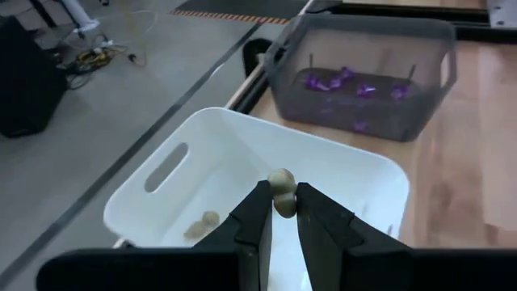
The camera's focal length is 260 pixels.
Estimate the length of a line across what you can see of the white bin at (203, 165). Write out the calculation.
Real size ≈ 20.9 cm
Opposite edges: (127, 180), (400, 168)
Size in pixels = √((400 − 127)² + (180 − 168)²) = 273 px
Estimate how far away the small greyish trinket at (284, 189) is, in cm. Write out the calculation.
Real size ≈ 2.0 cm
Opposite edges: (279, 169), (291, 217)
Size in pixels = √((291 − 279)² + (217 − 169)²) = 49 px
Distance from the camera = focal length × real size / size in pixels = 260 × 2.0 / 49 = 10.6 cm
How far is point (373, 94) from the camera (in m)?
0.349
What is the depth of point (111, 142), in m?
1.666
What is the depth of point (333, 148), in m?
0.207
